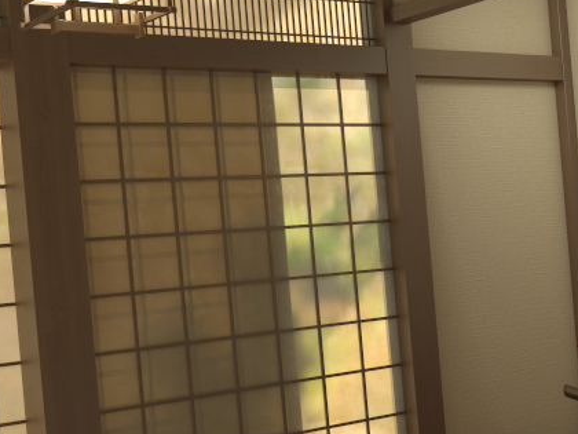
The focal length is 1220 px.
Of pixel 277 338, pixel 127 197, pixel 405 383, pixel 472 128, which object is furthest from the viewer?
pixel 472 128

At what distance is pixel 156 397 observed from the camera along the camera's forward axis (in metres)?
5.44

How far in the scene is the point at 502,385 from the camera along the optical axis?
6.72 m

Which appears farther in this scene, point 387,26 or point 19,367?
point 387,26

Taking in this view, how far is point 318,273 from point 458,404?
1155 mm

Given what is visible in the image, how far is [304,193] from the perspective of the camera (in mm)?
6033

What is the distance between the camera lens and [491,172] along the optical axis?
268 inches

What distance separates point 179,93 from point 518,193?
224 cm

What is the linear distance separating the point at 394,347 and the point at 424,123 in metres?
1.21

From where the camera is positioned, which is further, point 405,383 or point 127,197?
point 405,383

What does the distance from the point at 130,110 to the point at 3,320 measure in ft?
3.55

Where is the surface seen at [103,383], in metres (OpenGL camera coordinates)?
(-0.80, -0.72, -5.30)

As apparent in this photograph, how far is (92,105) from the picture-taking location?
538cm

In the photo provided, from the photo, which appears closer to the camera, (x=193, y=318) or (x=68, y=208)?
(x=68, y=208)

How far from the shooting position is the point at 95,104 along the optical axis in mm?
5392

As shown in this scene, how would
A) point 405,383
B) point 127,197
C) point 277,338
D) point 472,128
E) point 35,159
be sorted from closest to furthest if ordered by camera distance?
point 35,159 < point 127,197 < point 277,338 < point 405,383 < point 472,128

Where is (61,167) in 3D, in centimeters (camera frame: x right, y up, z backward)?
(-95, 21, -517)

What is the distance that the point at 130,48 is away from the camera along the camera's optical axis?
5.42 m

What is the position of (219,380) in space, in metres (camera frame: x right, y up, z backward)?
(-0.32, -0.76, -5.65)

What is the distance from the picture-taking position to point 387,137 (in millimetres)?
6321

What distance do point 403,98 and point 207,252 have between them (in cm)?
142

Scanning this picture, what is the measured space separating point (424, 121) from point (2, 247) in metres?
2.43

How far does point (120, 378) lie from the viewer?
211 inches
